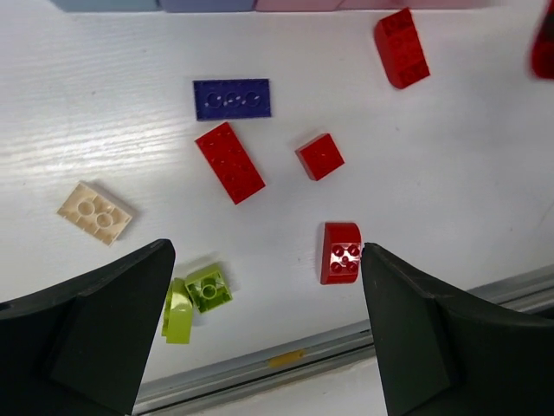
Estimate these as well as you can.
(1) Compared with 2.2 in, is the dark blue lego at pixel (232, 98) narrower? Write 1 for yes and 0 for no.
Solution: 1
(2) Considering the location of the red lego at pixel (342, 253), what displacement along the camera's left/right, up/down and forward/back would the dark blue lego at pixel (232, 98) need to reach it?
Solution: Right by 3.9 in, down by 5.3 in, forward by 1.5 in.
(3) Looking at this image, is the beige lego at pixel (96, 212) too wide for a gripper whose fingers open to 2 in? Write 1 for yes and 0 for no.
Solution: 0
(4) right or left: to end up in the horizontal centre of the frame, which way does the beige lego at pixel (96, 212) move?
Solution: Right.
(5) Relative to the photo, should the beige lego at pixel (96, 212) be pushed down or up so it arrives at the dark blue lego at pixel (232, 98)?
Solution: Up.
